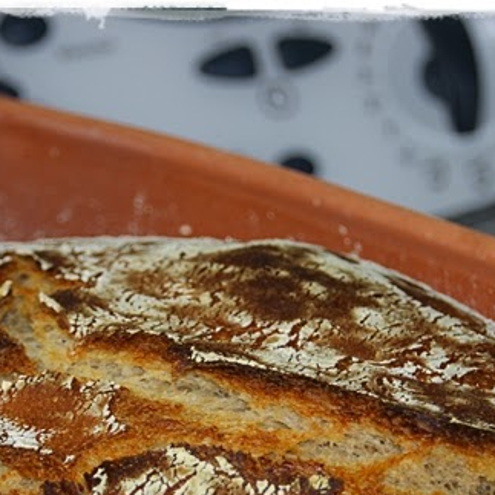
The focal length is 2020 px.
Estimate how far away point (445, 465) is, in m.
0.48
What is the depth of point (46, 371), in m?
0.51
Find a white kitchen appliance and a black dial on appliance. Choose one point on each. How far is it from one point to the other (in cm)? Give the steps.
White kitchen appliance: at (278, 88), depth ≈ 66.3 cm
Black dial on appliance: at (452, 71), depth ≈ 65.6 cm
Difference in the image plane ≈ 5.7 cm
Depth difference = 66.3 - 65.6 = 0.7 cm
Straight-line distance = √(difference in the image plane² + depth difference²) = √(5.7² + 0.7²) = 5.7 cm
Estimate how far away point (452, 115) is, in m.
0.66
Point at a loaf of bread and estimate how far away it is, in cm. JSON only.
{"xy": [195, 460], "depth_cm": 47.0}
